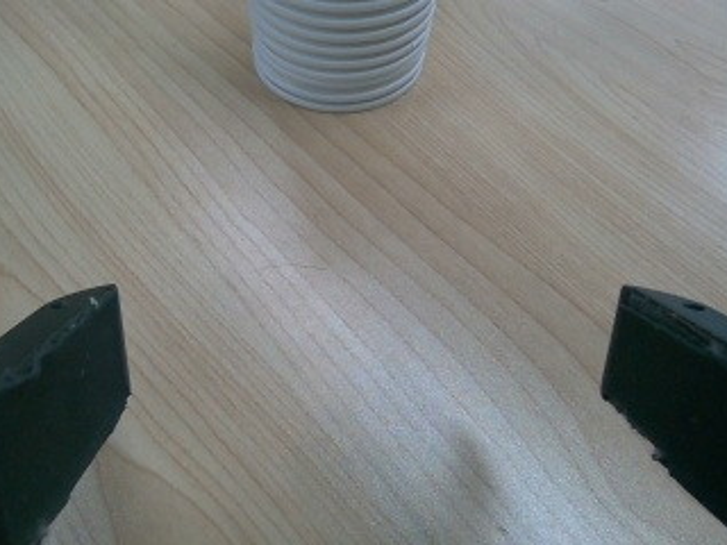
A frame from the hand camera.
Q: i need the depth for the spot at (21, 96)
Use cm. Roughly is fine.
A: About 19 cm.
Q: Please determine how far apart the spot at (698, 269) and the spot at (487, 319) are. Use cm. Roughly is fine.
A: About 7 cm.
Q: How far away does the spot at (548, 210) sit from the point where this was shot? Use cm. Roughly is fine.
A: About 18 cm.
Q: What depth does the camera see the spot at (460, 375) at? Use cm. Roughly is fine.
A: About 15 cm.
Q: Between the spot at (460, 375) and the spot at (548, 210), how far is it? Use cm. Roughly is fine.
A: About 7 cm.
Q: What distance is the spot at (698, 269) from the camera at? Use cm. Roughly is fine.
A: About 17 cm.
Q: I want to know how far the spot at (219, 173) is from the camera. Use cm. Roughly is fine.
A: About 18 cm.
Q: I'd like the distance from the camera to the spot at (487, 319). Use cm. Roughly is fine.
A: About 16 cm.
